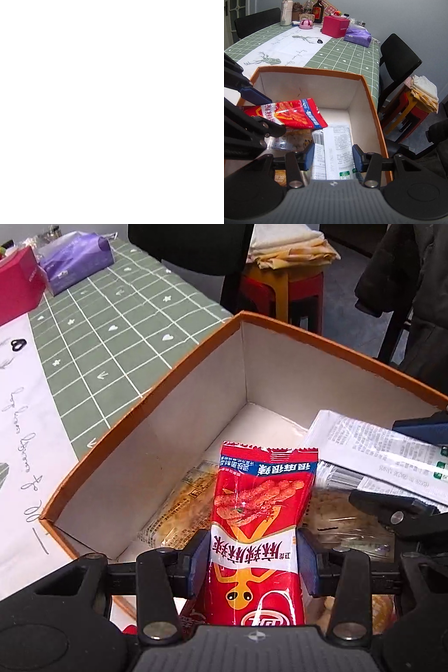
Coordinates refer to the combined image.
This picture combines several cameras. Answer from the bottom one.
### The packet at (259, 517) is how far from the camera? (Unit: cm) Return JSON.
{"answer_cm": 15.4}

### quick check: the surface at (431, 410) or the surface at (265, 442) closer to cam? Return JSON.
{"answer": "surface at (431, 410)"}

### Calculate the distance from the packet at (259, 517) to the surface at (124, 481). (Unit: cm) Return JSON.
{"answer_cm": 11.1}

